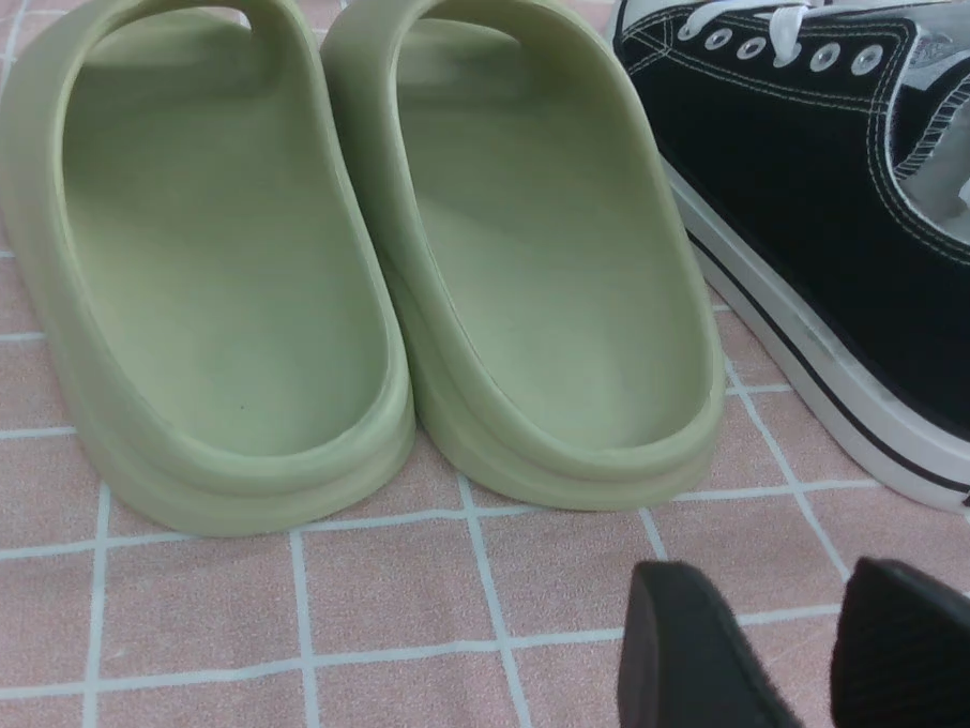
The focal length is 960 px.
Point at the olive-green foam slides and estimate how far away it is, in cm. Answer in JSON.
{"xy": [224, 269], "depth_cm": 31.9}
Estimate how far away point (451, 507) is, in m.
0.289
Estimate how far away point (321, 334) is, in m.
0.300
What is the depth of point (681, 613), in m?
0.099
